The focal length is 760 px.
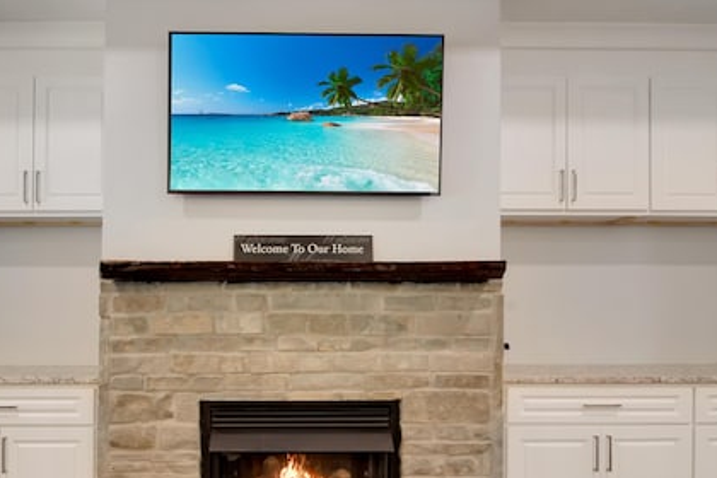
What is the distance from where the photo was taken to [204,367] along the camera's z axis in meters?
3.22

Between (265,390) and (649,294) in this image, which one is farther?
(649,294)

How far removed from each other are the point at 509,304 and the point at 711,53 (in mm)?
1622

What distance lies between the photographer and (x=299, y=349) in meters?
3.26

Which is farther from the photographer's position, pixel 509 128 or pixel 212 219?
pixel 509 128

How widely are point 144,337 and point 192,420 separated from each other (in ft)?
1.36

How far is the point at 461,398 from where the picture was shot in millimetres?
3319

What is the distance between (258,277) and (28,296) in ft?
5.15

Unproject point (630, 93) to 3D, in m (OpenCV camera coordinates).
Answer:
(1.36, -0.73, 3.94)

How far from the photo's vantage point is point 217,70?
3.24 metres

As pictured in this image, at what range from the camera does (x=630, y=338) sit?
425 centimetres

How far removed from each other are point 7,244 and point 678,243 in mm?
3663

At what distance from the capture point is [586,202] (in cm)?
391

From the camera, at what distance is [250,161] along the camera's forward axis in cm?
325

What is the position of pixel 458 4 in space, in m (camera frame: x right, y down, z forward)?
(0.43, -1.03, 3.39)

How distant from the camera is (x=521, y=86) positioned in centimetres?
388

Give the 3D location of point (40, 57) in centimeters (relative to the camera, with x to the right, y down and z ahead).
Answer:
(-161, -92, 375)

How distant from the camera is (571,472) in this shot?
3559 mm

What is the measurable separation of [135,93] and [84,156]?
0.67 meters

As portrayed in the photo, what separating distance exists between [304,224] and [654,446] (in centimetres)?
193

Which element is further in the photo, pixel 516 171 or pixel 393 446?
pixel 516 171
